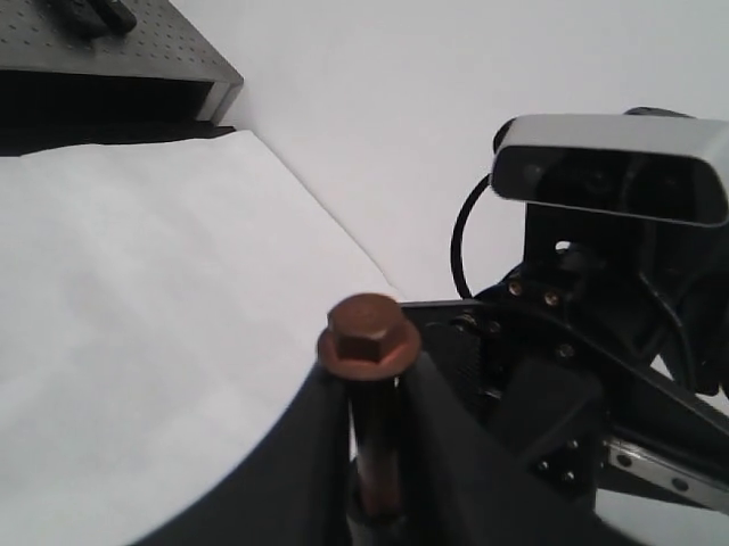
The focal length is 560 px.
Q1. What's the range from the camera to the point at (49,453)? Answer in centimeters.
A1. roughly 35.3 cm

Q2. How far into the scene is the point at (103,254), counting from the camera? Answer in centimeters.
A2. roughly 47.9 cm

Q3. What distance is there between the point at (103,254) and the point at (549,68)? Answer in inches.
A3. roughly 19.2 in

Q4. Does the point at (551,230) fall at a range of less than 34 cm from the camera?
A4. yes

